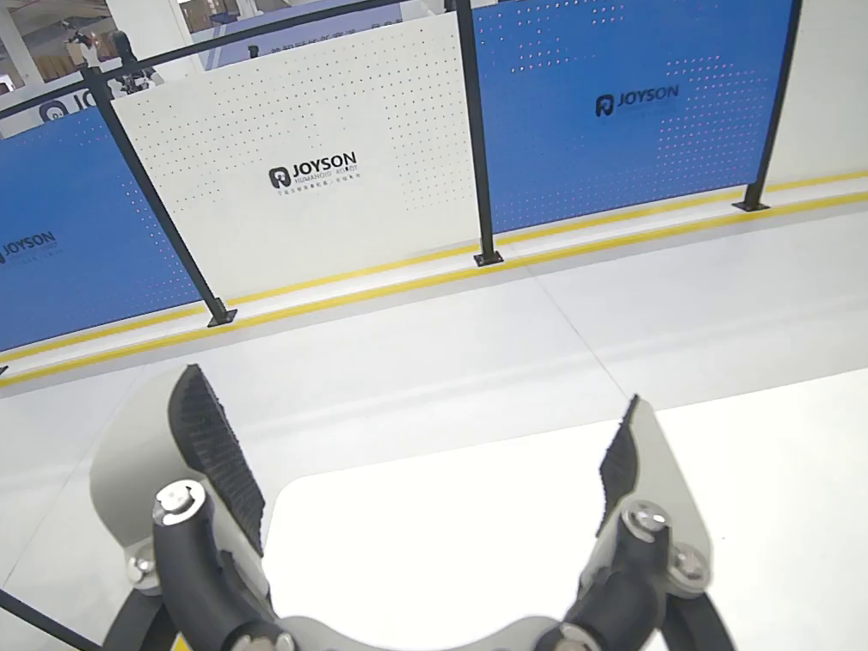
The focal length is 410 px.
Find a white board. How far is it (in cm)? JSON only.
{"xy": [378, 103], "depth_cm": 165.3}
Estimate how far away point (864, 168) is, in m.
2.06
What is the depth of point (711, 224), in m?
1.95
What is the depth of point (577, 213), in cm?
204.2
